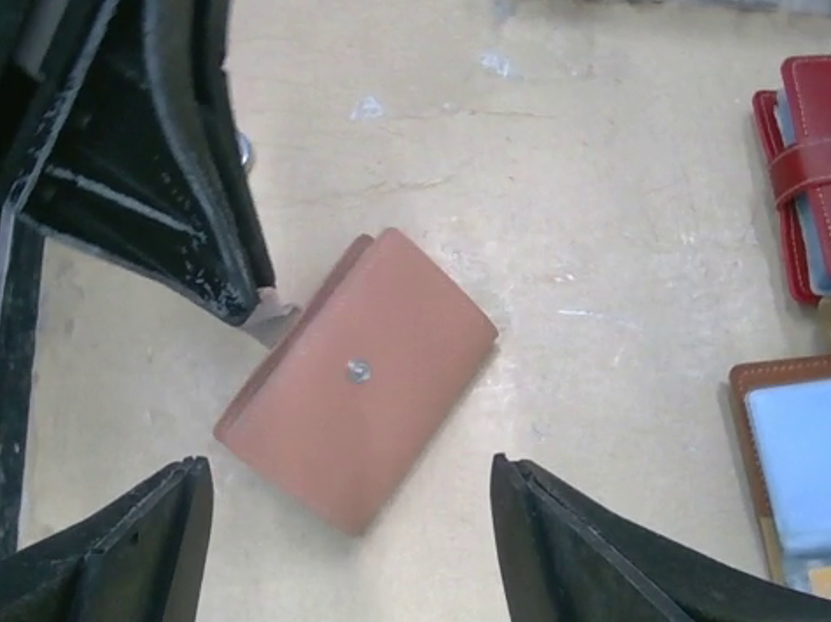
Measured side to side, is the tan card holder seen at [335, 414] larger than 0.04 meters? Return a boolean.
True
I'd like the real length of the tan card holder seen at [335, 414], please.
About 0.105 meters.
